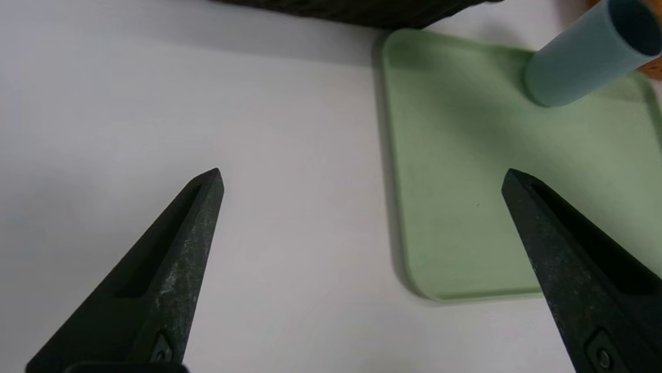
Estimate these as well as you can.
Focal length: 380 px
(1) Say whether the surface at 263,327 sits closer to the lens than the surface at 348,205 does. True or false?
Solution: True
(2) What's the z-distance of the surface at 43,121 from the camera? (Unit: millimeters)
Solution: ~273 mm
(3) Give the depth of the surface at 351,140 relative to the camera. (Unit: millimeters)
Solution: ~340 mm
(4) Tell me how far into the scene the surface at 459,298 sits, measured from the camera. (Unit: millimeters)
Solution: ~314 mm
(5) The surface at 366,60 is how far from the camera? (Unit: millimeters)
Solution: ~372 mm
